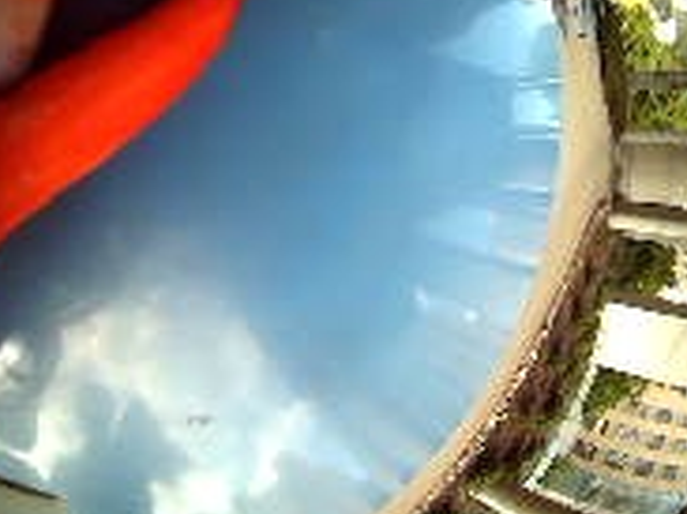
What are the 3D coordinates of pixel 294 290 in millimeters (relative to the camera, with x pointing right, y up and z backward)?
(-17, -12, -100)

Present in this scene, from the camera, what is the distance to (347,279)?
0.369 ft

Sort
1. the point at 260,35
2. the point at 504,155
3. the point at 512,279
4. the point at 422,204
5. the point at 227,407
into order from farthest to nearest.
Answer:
the point at 512,279, the point at 504,155, the point at 422,204, the point at 227,407, the point at 260,35

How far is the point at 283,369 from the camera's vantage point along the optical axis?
0.355 ft

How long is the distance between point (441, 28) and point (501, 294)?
208 millimetres

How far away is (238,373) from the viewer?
0.318 ft

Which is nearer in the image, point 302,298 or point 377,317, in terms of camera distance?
point 302,298

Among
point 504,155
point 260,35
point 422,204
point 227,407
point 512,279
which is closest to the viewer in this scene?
point 260,35

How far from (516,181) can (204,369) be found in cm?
22.6

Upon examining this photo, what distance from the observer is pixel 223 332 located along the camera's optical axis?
0.088 m

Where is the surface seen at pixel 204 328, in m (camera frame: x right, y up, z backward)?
(-0.042, -0.024, -0.084)

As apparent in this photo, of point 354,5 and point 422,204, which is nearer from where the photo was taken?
point 354,5

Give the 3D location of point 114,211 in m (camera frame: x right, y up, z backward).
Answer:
(-0.058, 0.008, -0.059)

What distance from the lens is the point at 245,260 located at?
0.280ft

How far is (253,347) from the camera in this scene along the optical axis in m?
0.097

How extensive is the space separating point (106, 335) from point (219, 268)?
0.040 metres

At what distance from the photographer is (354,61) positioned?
84 mm

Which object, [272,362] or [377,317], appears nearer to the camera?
[272,362]

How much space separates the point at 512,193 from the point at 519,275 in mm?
98

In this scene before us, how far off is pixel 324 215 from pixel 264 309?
37 millimetres

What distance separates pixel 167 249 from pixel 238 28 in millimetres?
66

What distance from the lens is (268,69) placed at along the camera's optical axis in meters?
0.068

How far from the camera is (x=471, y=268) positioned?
0.176 m
